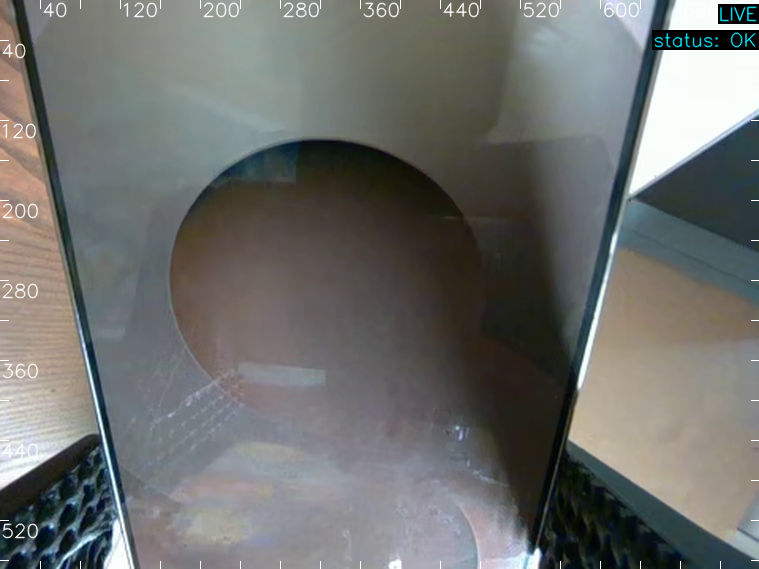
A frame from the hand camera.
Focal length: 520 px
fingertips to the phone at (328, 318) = 0 mm right, 33 mm up, 3 mm back.
